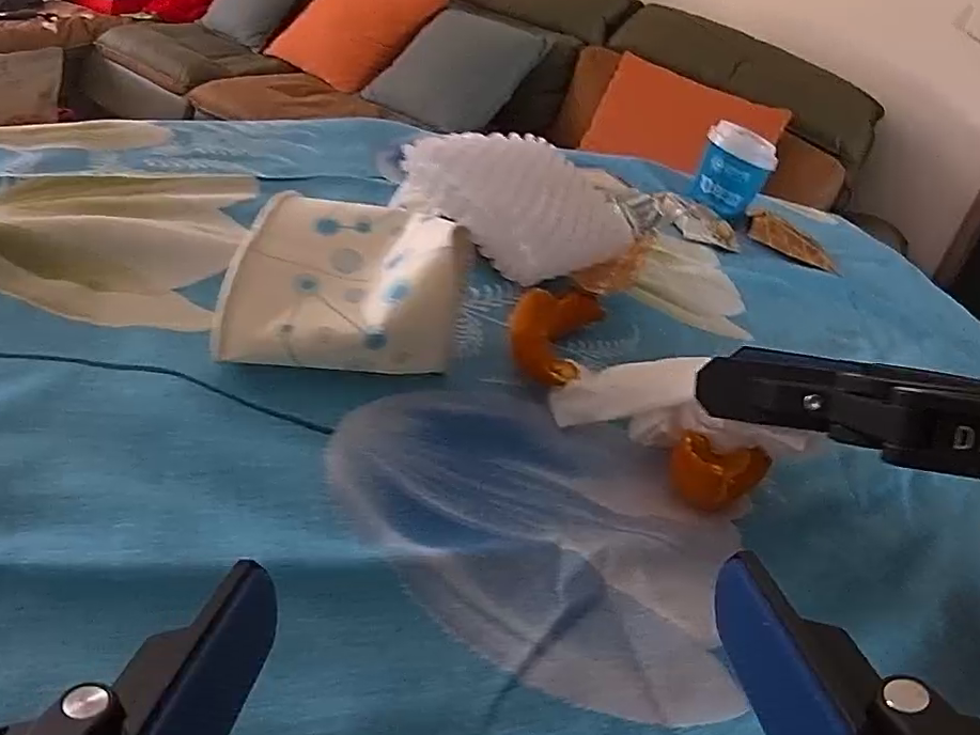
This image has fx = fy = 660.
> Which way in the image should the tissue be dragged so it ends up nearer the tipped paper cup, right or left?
Left
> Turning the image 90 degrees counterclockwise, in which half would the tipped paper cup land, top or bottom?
Bottom
